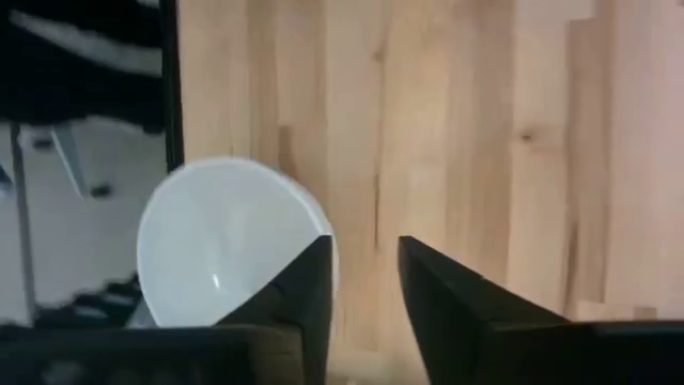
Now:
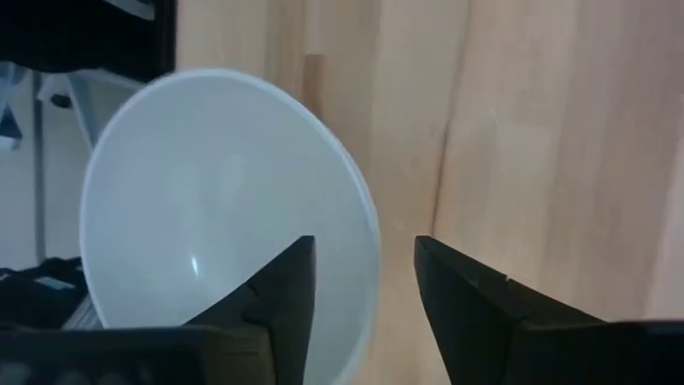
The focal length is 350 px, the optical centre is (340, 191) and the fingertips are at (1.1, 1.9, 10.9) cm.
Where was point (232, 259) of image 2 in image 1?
[243, 276]
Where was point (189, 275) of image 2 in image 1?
[214, 290]
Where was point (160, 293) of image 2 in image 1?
[196, 304]
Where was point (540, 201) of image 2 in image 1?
[439, 214]
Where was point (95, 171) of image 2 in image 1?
[146, 230]
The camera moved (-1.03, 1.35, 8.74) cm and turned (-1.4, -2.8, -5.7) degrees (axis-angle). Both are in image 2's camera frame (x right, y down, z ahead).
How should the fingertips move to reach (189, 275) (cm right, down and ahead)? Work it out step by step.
In image 1: (214, 290)
Lens distortion: small
With the camera's turn undone = (214, 290) rotated by (1.4, 2.8, 5.7) degrees = (225, 267)
Disparity in x = 225 - 189 = 36 px
Pixels from centre = 225 - 340 = -115 px
Depth = (focal length × move right - pixels from centre × move ahead) / disparity = (350 × (-1.03) - (-115) × 8.74) / 36 = (-360.5 - (-1005.1)) / 36 = 644.6 / 36 = 17.9 cm
Right of the camera = (x - centre x) × depth / focal length = (189 - 340) × 17.9 / 350 = -7.7 cm
Down from the camera = (y - centre y) × depth / focal length = (275 - 191) × 17.9 / 350 = 4.3 cm
Offset = (right, down, depth) - fingertips = (-7.7, 4.3, 17.9) - (1.1, 1.9, 10.9) = (-8.8, 2.4, 7.0) cm
Is that point where the fingertips would close? no
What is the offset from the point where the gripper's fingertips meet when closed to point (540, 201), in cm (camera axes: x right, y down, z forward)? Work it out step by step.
In image 1: (439, 214)
Lens distortion: small
With the camera's turn undone = (439, 214) rotated by (1.4, 2.8, 5.7) degrees = (455, 216)
Disparity in x = 455 - 540 = -85 px
Pixels from centre = 455 - 340 = 115 px
Depth = (focal length × move right - pixels from centre × move ahead) / disparity = (350 × (-1.03) - 115 × 8.74) / (-85) = (-360.5 - 1005.1) / (-85) = -1365.6 / (-85) = 16.1 cm
Right of the camera = (x - centre x) × depth / focal length = (540 - 340) × 16.1 / 350 = 9.2 cm
Down from the camera = (y - centre y) × depth / focal length = (201 - 191) × 16.1 / 350 = 0.5 cm
Offset = (right, down, depth) - fingertips = (9.2, 0.5, 16.1) - (1.1, 1.9, 10.9) = (8.1, -1.4, 5.2) cm
Is that point where the fingertips would close? no
